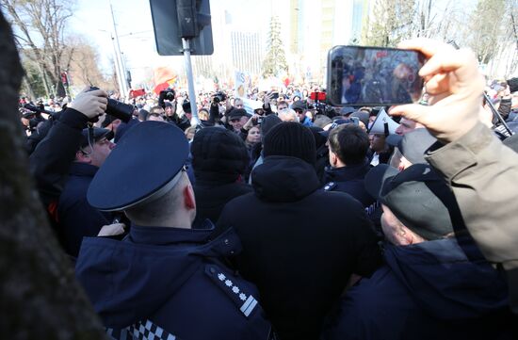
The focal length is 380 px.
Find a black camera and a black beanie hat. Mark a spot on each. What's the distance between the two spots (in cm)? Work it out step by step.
Black camera: pixel (118, 108), depth ≈ 154.2 cm
Black beanie hat: pixel (290, 141), depth ≈ 155.9 cm
Offset across the image ≈ 70.6 cm
Depth offset = 155.9 - 154.2 = 1.7 cm
Total distance = √(offset across the image² + depth offset²) = √(70.6² + 1.7²) = 70.6 cm
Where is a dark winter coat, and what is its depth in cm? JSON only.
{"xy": [218, 170], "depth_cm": 163.5}
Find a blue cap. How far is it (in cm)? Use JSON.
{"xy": [139, 167], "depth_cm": 101.8}
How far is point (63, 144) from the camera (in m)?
1.329
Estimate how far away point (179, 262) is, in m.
0.928
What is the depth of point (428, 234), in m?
1.019
